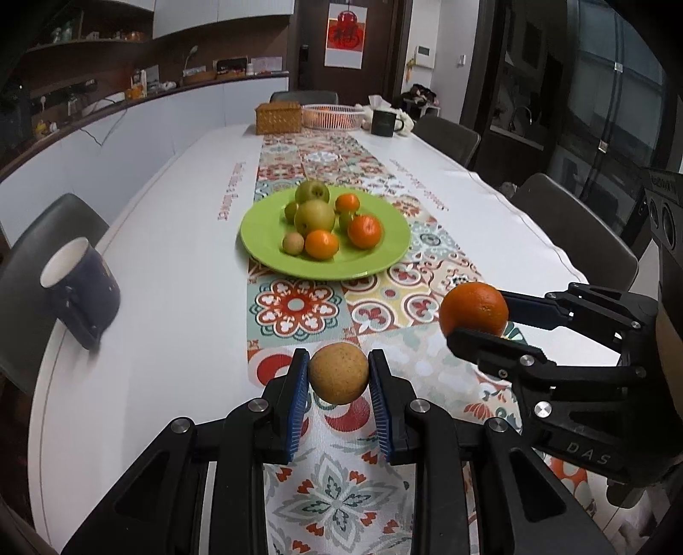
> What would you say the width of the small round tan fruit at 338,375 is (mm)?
About 26 millimetres.
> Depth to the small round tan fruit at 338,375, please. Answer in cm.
About 10.2 centimetres.
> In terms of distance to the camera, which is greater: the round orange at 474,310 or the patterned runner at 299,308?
The patterned runner.
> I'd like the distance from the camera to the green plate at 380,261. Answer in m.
About 0.285 metres.
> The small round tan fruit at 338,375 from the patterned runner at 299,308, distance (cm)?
About 15.7 centimetres.
